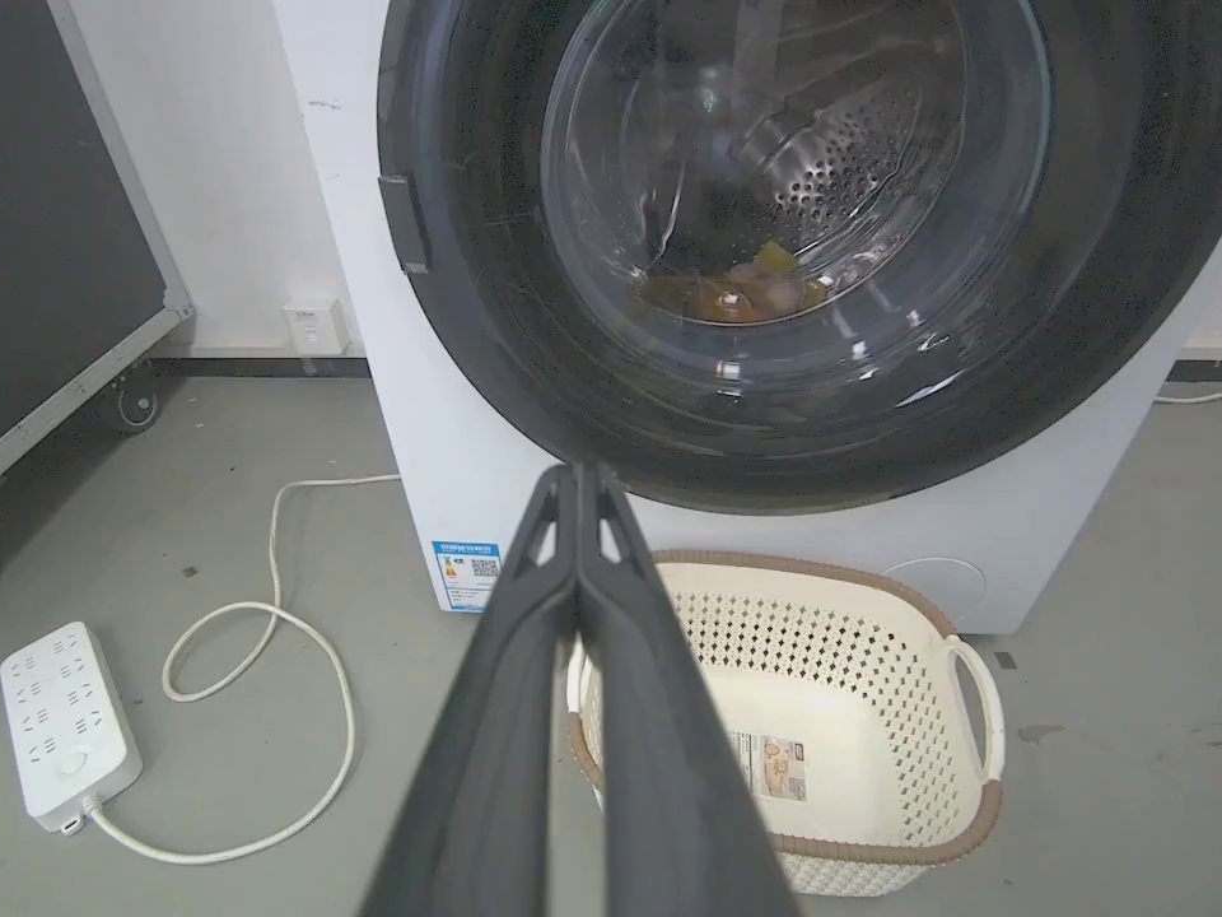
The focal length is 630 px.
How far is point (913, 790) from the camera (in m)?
0.511
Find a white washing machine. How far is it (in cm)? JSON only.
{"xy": [786, 250], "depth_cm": 45.6}
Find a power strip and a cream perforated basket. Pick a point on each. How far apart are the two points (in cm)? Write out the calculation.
Power strip: at (78, 759), depth ≈ 59.1 cm
Cream perforated basket: at (830, 653), depth ≈ 60.7 cm
Offset across the image ≈ 74.4 cm
Depth offset = 60.7 - 59.1 = 1.6 cm
Straight-line distance = sqrt(offset across the image^2 + depth offset^2) = sqrt(74.4^2 + 1.6^2) = 74.4 cm
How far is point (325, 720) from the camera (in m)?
0.641
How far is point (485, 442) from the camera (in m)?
0.548
